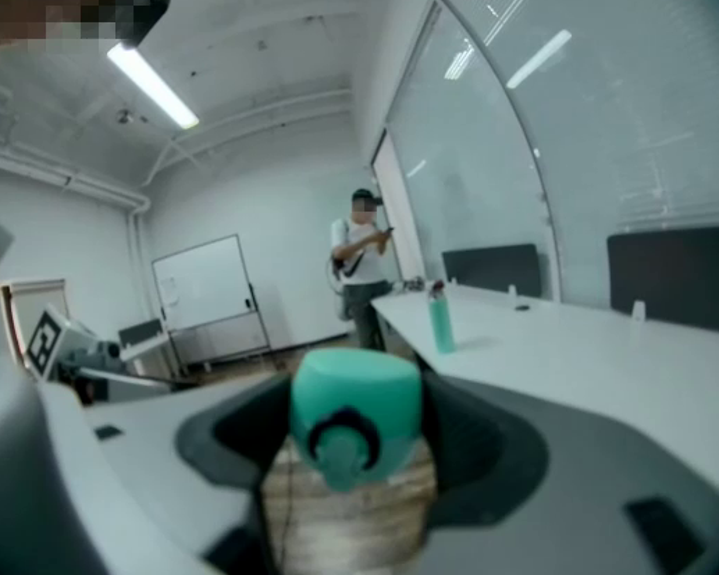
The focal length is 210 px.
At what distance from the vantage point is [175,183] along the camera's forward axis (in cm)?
251.2

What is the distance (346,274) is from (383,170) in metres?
1.594

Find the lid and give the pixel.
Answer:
[352,412]

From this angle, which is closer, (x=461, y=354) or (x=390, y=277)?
(x=461, y=354)

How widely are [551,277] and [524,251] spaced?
157mm

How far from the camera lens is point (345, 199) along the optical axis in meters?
2.862

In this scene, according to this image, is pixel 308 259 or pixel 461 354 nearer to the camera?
pixel 461 354

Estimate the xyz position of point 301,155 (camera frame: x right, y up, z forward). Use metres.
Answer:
(-0.872, 1.966, 2.727)

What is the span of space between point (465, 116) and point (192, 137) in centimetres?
359.3

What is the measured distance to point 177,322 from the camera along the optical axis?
2033 mm

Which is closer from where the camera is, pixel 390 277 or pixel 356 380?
pixel 356 380

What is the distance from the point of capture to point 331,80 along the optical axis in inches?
82.75

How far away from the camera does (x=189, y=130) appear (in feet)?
6.482

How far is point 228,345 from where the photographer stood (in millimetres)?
2821

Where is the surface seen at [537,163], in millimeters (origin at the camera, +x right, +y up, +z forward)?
(678, 454, 575)

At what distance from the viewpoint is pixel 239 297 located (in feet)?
7.029

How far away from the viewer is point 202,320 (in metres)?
2.087

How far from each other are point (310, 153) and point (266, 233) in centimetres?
136.6
